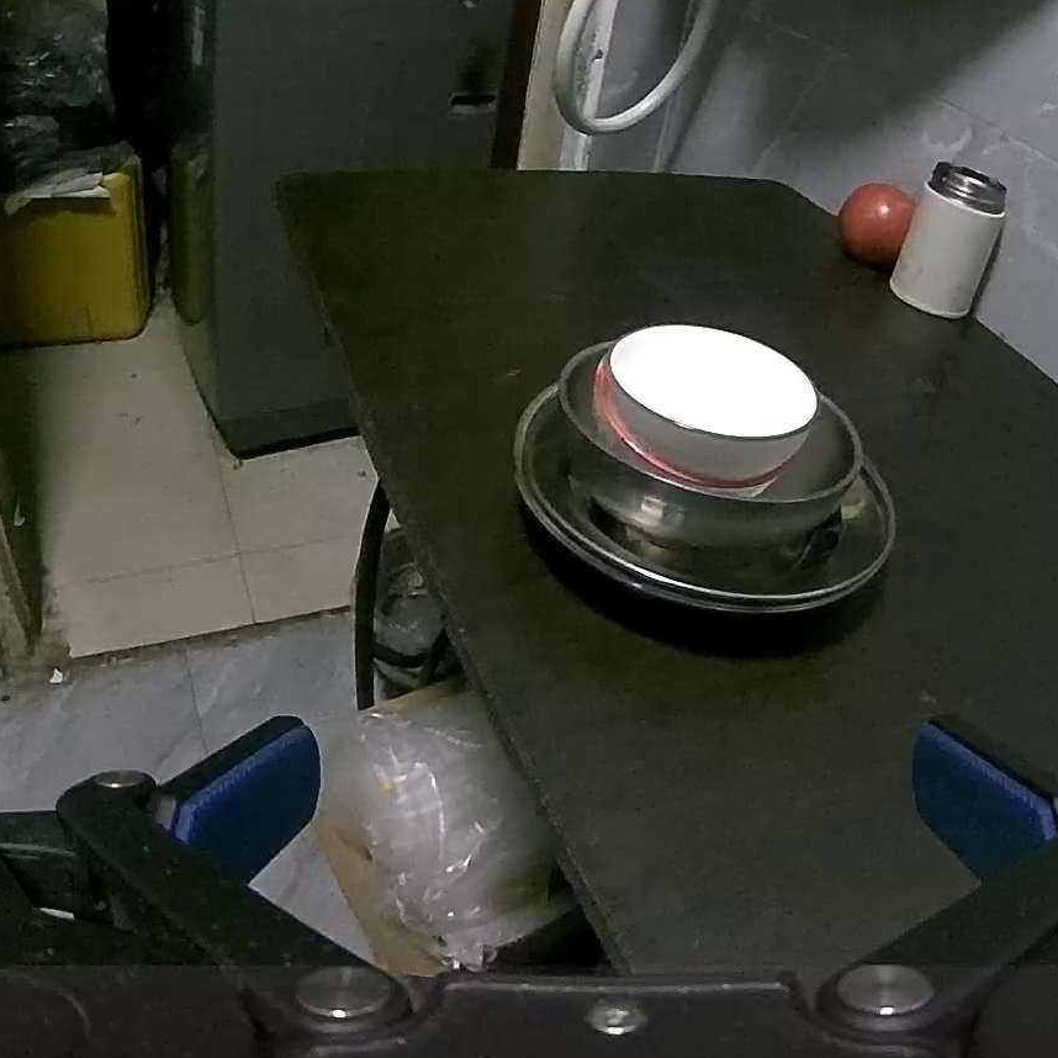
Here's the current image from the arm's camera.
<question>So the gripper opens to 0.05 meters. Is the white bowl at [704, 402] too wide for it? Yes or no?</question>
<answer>Yes</answer>
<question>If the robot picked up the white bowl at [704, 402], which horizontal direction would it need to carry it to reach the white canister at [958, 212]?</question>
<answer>Right</answer>
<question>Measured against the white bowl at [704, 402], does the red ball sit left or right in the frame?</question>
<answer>Right</answer>
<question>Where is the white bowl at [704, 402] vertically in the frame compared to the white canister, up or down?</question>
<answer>Down</answer>
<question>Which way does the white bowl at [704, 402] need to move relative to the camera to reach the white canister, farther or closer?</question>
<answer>Farther</answer>
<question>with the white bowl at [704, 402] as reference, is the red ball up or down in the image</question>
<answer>Up</answer>
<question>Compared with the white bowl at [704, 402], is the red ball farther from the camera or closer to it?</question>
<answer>Farther</answer>
